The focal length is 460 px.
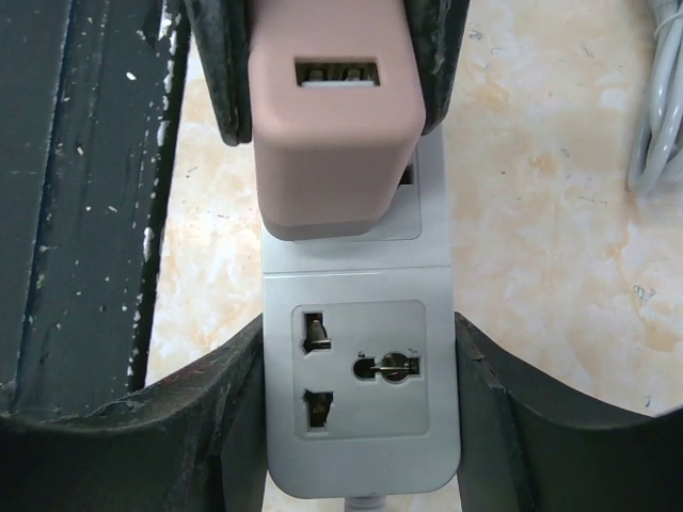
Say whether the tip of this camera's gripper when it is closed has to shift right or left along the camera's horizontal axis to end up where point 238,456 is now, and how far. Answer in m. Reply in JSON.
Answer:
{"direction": "left", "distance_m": 0.030}

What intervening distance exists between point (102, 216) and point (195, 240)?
0.179 feet

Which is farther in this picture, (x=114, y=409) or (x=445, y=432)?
(x=445, y=432)

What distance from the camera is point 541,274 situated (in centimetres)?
24.3

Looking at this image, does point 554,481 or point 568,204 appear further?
point 568,204

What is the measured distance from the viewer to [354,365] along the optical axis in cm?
11.5

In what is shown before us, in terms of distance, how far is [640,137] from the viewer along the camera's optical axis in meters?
0.235

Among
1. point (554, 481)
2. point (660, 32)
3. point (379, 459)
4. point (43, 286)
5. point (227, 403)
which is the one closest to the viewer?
point (554, 481)

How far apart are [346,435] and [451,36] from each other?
90 mm

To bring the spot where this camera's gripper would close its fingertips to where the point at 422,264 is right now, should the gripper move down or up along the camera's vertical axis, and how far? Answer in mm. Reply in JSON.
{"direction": "up", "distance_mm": 19}

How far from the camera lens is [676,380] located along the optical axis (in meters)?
0.230

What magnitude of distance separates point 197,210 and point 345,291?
0.573ft

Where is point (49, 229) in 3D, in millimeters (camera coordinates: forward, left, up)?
(271, 163, 15)

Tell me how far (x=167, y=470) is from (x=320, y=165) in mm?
48

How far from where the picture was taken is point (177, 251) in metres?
0.266

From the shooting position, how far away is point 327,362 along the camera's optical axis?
11.4 centimetres

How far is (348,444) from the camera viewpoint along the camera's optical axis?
4.41 inches

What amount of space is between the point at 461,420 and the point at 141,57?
0.882 ft

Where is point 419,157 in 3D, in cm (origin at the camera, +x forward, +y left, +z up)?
(11.9, -2.0, 2.6)

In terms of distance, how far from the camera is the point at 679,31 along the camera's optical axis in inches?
8.37

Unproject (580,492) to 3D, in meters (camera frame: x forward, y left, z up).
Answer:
(0.054, -0.029, -0.029)

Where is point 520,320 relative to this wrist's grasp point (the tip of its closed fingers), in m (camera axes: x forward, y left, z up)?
(0.093, -0.088, -0.013)

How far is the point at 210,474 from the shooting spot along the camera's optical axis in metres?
0.083

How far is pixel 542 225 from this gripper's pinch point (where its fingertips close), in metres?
0.145

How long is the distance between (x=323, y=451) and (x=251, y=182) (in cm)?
18.2

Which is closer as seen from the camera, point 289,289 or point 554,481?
point 554,481

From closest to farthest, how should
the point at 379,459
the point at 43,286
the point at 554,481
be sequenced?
the point at 554,481, the point at 379,459, the point at 43,286
